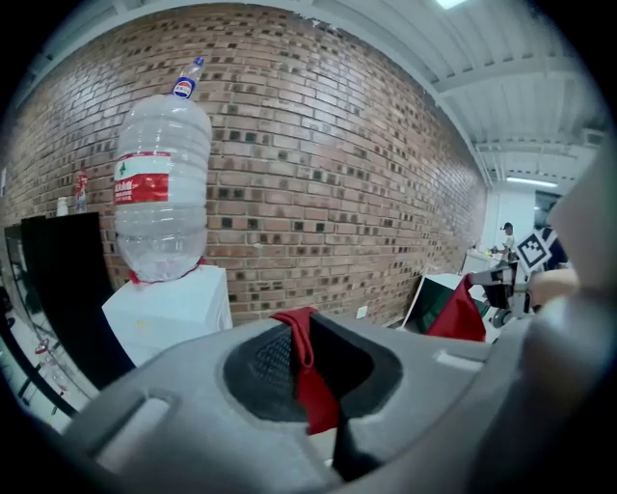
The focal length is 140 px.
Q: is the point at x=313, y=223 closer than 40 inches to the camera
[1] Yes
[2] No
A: 1
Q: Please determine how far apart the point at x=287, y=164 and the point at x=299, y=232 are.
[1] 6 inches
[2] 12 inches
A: 2
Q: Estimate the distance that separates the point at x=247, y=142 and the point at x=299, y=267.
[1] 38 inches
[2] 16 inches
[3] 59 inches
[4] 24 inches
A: 4
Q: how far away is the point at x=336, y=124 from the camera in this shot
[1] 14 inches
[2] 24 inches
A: 2
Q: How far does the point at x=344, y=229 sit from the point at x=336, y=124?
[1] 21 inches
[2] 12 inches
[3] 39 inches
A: 1
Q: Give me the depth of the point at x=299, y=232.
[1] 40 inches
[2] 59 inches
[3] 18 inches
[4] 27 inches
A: 4
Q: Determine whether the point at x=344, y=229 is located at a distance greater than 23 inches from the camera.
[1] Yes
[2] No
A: 1
